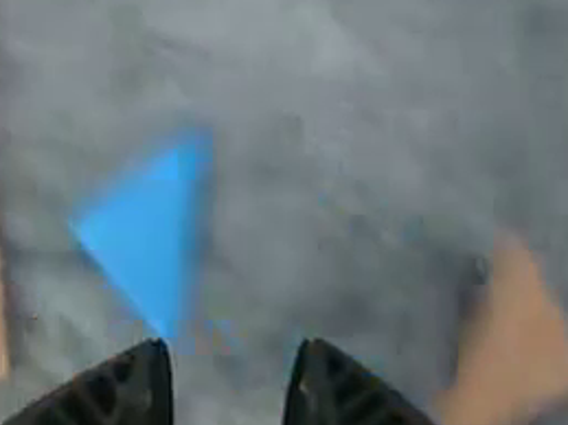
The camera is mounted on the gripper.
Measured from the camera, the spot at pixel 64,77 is 20.9 cm away.
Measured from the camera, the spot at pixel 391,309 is 21.9 cm away.
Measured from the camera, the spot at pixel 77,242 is 20.6 cm away.
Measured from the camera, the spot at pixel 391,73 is 22.5 cm away.
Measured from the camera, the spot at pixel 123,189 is 20.2 cm away.
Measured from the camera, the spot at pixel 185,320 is 20.8 cm away.
